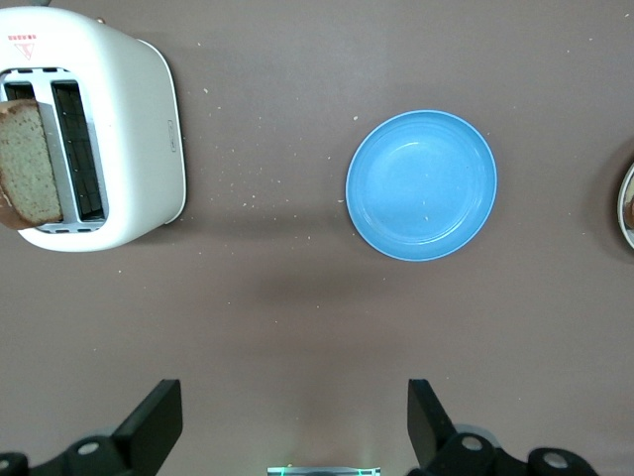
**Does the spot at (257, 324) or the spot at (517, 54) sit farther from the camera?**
The spot at (257, 324) is more distant.

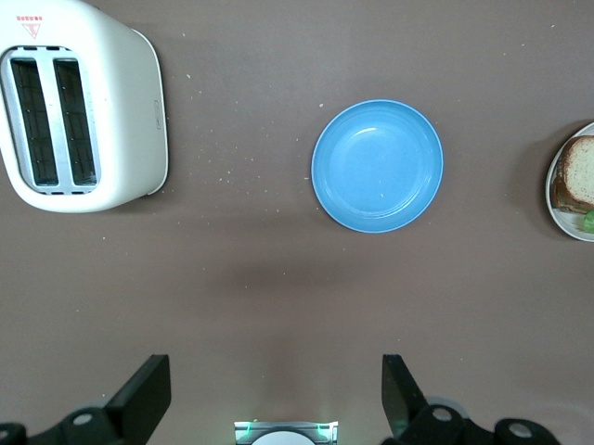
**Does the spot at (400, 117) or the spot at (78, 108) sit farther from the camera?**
The spot at (400, 117) is more distant.

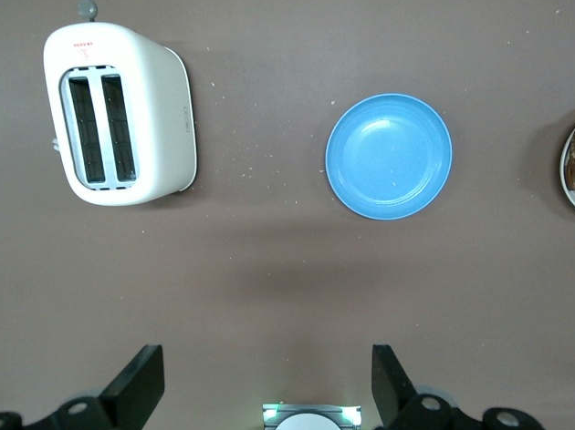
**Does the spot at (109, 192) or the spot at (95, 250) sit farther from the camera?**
The spot at (95, 250) is more distant.

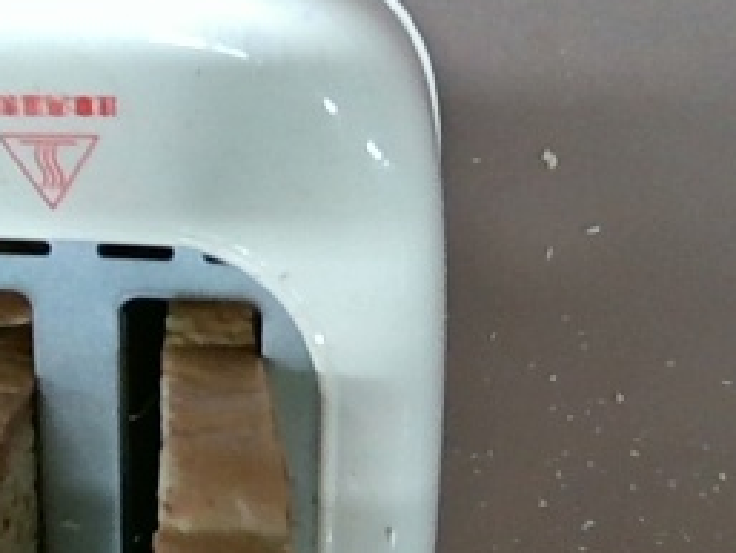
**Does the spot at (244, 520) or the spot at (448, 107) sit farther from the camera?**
The spot at (448, 107) is more distant.

